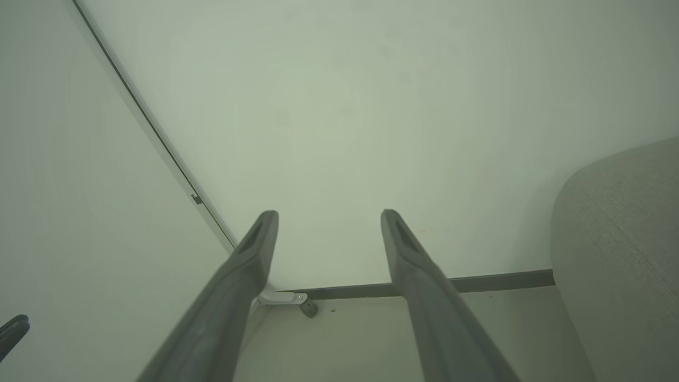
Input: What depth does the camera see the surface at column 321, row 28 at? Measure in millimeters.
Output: Approximately 487 millimeters.
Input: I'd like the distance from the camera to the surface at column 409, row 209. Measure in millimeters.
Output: Approximately 620 millimeters.
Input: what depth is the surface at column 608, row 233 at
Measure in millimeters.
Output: Approximately 289 millimeters.
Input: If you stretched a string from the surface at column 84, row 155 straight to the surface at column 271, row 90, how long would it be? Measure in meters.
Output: Approximately 0.48 meters.
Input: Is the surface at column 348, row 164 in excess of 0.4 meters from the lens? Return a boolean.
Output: True
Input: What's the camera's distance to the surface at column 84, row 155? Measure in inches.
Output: Approximately 23 inches.
